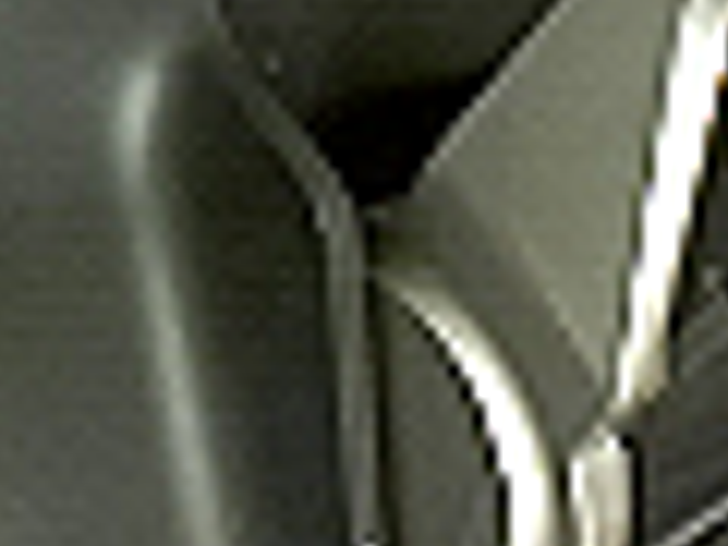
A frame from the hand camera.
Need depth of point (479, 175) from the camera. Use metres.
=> ~0.252 m
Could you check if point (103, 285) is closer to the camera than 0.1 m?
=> no
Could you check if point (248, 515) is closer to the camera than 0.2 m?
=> no
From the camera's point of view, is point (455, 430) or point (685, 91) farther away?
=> point (455, 430)
